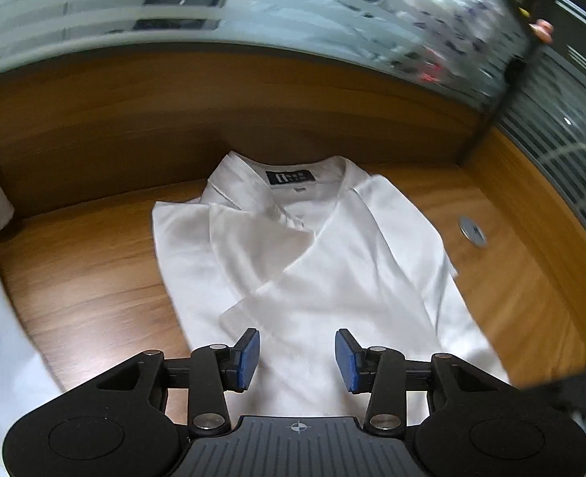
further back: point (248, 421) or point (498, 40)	point (498, 40)
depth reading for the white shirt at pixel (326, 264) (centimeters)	24.2
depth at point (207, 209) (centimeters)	21.9
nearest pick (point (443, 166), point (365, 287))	point (365, 287)
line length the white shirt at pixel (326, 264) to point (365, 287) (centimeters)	3.8
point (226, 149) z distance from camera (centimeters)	26.1
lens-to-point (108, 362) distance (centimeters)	14.3
